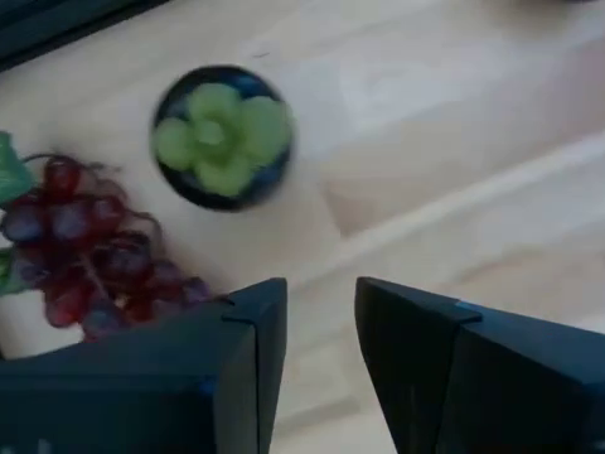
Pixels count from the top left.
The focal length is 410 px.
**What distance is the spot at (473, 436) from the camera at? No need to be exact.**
About 6 cm

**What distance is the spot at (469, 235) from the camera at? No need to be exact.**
About 23 cm

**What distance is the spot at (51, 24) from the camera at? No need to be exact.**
About 19 cm

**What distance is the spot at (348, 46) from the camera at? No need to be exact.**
About 22 cm

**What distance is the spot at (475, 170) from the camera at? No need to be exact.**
About 23 cm

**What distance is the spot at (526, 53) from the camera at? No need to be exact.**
About 23 cm

